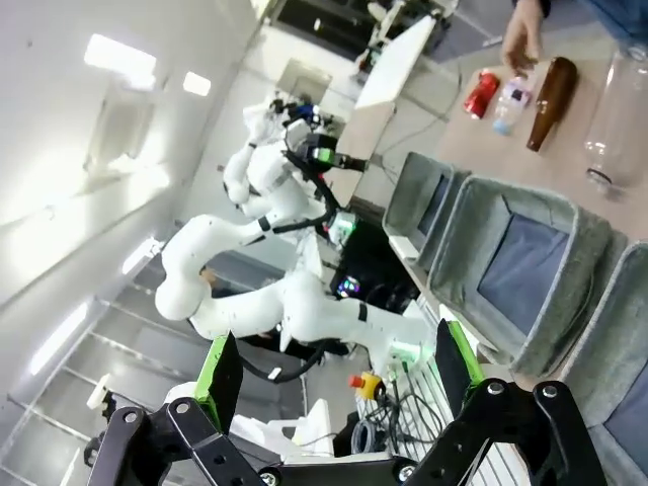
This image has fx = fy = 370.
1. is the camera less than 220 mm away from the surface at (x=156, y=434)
yes
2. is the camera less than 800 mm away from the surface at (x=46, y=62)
no
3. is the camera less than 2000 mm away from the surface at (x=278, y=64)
no
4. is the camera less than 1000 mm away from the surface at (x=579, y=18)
no
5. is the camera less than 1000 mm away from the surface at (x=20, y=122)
no
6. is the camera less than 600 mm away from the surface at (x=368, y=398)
no
